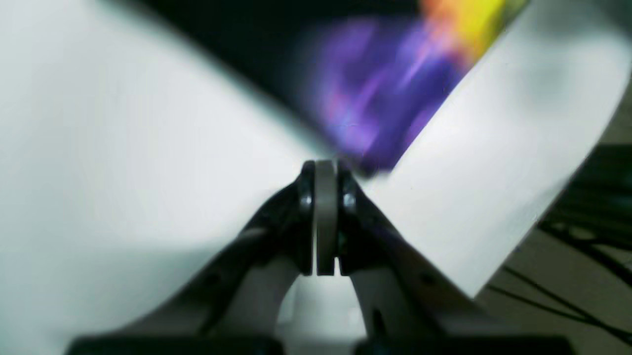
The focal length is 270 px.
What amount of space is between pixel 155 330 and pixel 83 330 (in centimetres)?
19.4

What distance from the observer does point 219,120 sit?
15.2 cm

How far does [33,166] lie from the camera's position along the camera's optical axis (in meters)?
0.165

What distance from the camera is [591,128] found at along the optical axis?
0.139m

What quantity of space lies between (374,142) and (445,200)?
5.2 cm

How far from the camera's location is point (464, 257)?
0.151 m

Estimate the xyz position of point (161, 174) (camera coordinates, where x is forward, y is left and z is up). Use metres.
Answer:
(0.159, 0.095, 0.003)

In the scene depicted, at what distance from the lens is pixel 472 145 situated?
0.145 m

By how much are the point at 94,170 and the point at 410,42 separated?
19.6cm

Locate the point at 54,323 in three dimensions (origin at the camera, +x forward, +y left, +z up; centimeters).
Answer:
(17.5, 17.8, -9.6)

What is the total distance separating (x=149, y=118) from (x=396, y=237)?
15.4cm

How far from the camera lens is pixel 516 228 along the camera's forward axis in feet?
0.483

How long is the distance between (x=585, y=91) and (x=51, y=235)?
0.322 meters

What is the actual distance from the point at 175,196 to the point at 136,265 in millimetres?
52

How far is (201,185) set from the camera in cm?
15.7

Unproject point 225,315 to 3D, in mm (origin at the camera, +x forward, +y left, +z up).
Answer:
(53, 19, -27)

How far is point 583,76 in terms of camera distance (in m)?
0.137

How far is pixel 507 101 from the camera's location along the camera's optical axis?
0.464ft
